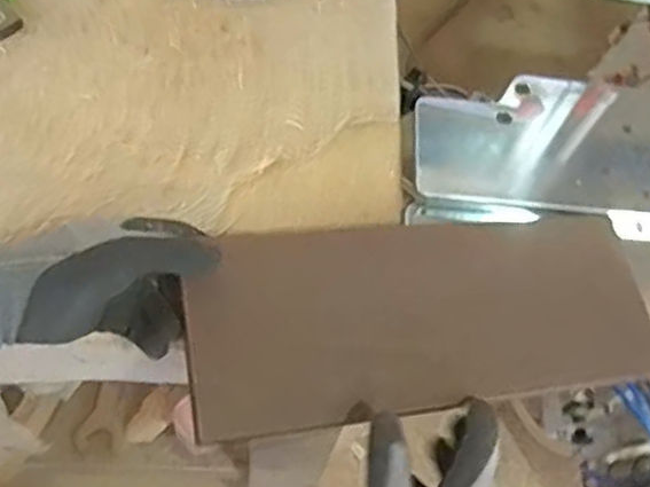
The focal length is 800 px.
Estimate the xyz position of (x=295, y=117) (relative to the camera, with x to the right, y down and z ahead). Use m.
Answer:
(-0.026, -0.114, 0.707)

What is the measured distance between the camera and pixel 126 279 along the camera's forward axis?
0.518 m

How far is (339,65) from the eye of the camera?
732 mm

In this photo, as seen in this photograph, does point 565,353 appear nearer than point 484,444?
No

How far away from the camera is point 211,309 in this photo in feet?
1.791

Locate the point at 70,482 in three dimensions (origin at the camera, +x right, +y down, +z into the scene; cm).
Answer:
(-44.9, 42.1, 147.5)

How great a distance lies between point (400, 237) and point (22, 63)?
1.251 ft

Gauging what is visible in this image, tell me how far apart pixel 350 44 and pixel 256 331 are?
1.069ft

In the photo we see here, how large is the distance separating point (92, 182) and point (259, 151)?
0.142 meters

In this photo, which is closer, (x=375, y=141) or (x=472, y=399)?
(x=472, y=399)

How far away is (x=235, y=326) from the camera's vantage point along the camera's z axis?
544 millimetres

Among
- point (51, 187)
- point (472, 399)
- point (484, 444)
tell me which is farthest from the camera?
point (51, 187)

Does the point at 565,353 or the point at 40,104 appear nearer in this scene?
the point at 565,353

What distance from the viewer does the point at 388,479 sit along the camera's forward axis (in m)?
0.470

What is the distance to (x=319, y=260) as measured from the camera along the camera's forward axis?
0.566 meters

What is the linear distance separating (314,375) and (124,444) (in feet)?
2.486

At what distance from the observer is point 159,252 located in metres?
0.521

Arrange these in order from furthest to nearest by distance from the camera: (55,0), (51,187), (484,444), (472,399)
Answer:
1. (55,0)
2. (51,187)
3. (472,399)
4. (484,444)

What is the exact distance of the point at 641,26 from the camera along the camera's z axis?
127.1cm

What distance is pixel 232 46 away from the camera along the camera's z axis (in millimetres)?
745

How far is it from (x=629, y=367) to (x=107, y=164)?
458 mm

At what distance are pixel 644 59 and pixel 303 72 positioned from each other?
0.784 meters

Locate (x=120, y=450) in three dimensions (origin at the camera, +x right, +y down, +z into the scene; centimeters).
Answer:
(-29.6, 29.9, 120.5)
